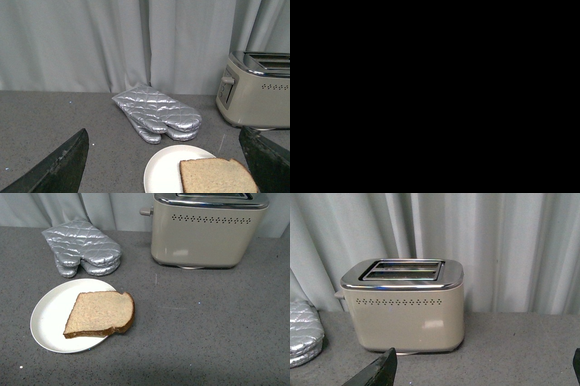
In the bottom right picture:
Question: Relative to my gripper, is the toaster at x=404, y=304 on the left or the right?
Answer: Left.

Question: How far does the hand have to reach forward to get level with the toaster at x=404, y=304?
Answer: Approx. 287 millimetres.

